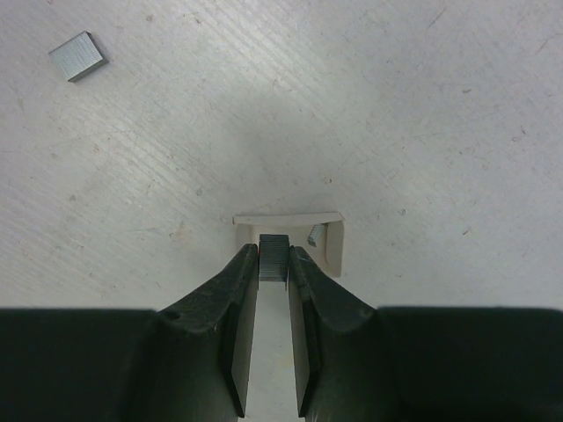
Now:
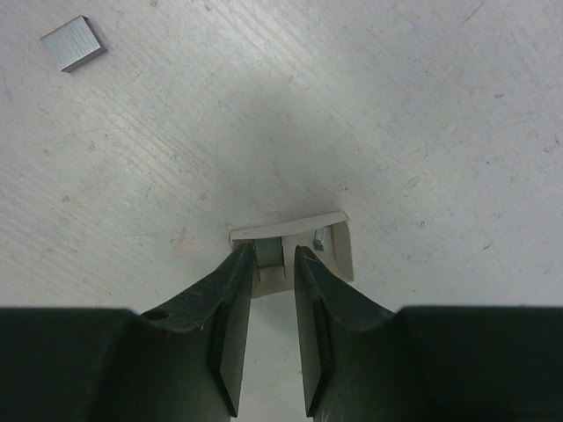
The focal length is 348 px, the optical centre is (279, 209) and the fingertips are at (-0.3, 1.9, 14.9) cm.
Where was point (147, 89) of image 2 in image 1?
[145, 95]
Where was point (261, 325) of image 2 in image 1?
[259, 314]
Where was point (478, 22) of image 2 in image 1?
[443, 25]
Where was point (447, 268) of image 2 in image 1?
[429, 254]
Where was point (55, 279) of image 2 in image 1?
[63, 274]
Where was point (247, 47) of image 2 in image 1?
[234, 54]
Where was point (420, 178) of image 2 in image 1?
[399, 169]
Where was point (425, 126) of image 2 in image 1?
[400, 120]
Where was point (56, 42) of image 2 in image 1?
[63, 55]
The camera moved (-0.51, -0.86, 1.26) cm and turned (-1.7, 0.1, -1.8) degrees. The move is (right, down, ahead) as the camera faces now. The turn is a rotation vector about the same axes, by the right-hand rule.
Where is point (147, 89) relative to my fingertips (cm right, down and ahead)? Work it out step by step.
Match in image 1: (145, 95)
Lens distortion: small
With the camera's turn undone = (145, 95) rotated by (1.7, -0.1, 1.8) degrees = (147, 79)
Shift in y = 79 − 89 = -10 px
Pixels from centre = 79 − 209 = -130 px
Depth = (focal length × move down − pixels from centre × move ahead) ÷ shift = (348 × (-0.86) − (-130) × 1.26) ÷ (-10) = (-299.28 − (-163.8)) ÷ (-10) = -135.48 ÷ (-10) = 13.5 cm
Right of the camera = (x − centre x) × depth ÷ focal length = (147 − 279) × 13.5 ÷ 348 = -5.1 cm
Down from the camera = (y − centre y) × depth ÷ focal length = (89 − 209) × 13.5 ÷ 348 = -4.7 cm
From the fingertips = (right, down, depth) − fingertips = (-5.1, -4.7, 13.5) − (-0.3, 1.9, 14.9) = (-4.8, -6.6, -1.4) cm
If I closed now, would that point be between the fingertips? no
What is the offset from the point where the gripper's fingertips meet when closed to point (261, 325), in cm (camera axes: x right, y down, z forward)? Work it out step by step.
Match in image 1: (259, 314)
Lens distortion: small
With the camera's turn undone = (259, 314) rotated by (1.7, -0.1, 1.8) degrees = (255, 302)
Shift in y = 302 − 325 = -23 px
Pixels from centre = 302 − 209 = 93 px
Depth = (focal length × move down − pixels from centre × move ahead) ÷ shift = (348 × (-0.86) − 93 × 1.26) ÷ (-23) = (-299.28 − 117.18) ÷ (-23) = -416.46 ÷ (-23) = 18.1 cm
Right of the camera = (x − centre x) × depth ÷ focal length = (261 − 279) × 18.1 ÷ 348 = -0.9 cm
Down from the camera = (y − centre y) × depth ÷ focal length = (325 − 209) × 18.1 ÷ 348 = 6.0 cm
From the fingertips = (right, down, depth) − fingertips = (-0.9, 6.0, 18.1) − (-0.3, 1.9, 14.9) = (-0.6, 4.1, 3.2) cm
If I closed now, would that point be between the fingertips? no
